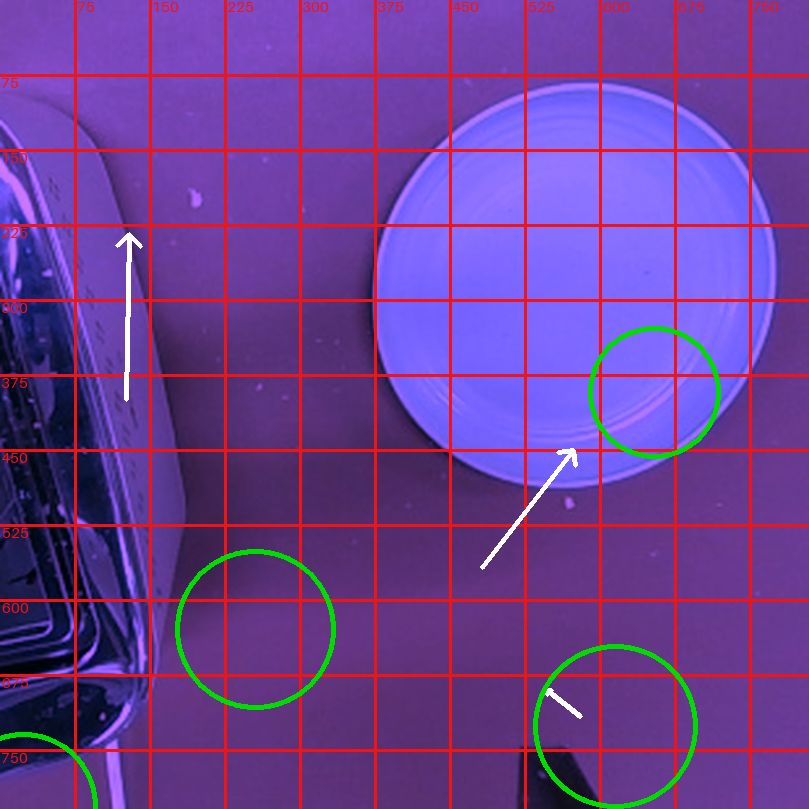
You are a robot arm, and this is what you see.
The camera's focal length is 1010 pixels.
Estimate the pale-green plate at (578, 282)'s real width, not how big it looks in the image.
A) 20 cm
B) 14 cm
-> A)
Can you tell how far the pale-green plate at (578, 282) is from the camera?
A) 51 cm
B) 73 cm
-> A)
